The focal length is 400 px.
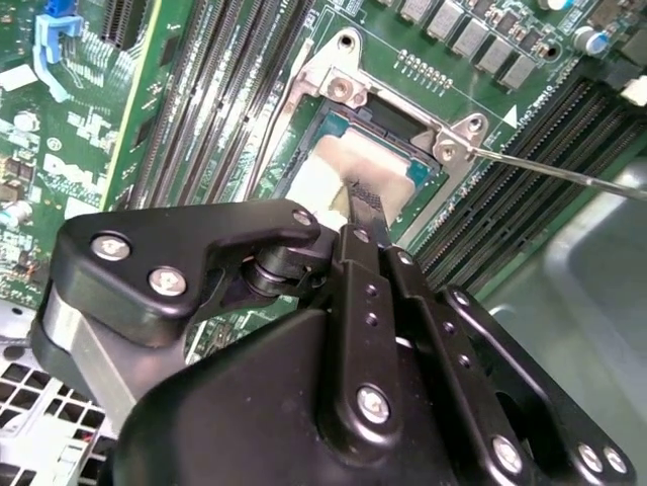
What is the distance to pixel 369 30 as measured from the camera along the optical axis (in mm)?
131

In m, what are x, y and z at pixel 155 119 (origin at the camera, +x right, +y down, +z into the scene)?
(-0.060, -0.043, 0.143)

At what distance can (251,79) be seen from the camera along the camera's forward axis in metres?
0.139

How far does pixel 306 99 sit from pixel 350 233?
55mm

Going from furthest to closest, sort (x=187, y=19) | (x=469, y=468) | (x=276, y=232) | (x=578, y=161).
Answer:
1. (x=578, y=161)
2. (x=187, y=19)
3. (x=276, y=232)
4. (x=469, y=468)

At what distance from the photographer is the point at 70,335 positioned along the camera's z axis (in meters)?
0.073

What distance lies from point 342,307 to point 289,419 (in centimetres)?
2.8

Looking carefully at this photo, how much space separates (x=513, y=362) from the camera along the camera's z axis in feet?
0.336

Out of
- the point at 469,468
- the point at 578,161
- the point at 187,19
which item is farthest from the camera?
the point at 578,161

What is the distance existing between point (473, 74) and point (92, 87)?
0.136m

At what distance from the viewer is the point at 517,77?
0.132 metres

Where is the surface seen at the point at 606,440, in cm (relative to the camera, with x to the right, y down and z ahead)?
(6.4, 4.5, 8.9)

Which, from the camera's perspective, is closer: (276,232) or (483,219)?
(276,232)

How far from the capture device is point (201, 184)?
0.530 ft

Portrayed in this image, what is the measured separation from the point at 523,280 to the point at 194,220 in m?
0.152

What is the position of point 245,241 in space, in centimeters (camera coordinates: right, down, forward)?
(-1.9, 0.0, 9.7)

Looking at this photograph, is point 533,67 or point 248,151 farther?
point 248,151

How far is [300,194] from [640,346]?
0.418 ft

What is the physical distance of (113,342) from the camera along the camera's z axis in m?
0.068

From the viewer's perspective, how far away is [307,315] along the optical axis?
0.085 m

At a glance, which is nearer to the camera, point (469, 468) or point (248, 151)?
point (469, 468)

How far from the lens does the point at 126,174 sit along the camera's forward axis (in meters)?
0.143

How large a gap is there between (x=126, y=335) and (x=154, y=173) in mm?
103
